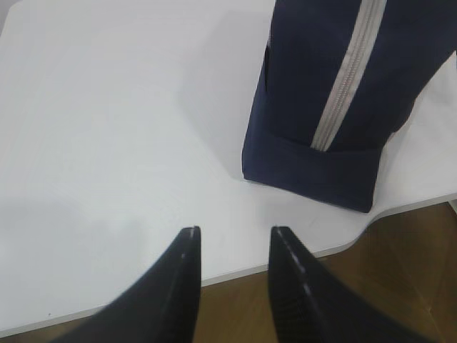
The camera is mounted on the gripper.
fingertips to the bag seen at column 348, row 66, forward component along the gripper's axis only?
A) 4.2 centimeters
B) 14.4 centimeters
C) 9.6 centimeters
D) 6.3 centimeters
B
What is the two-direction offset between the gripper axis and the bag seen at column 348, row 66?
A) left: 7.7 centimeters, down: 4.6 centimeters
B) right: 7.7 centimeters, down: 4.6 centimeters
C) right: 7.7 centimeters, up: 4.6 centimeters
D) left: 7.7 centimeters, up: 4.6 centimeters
C
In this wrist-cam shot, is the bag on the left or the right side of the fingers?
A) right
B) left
A
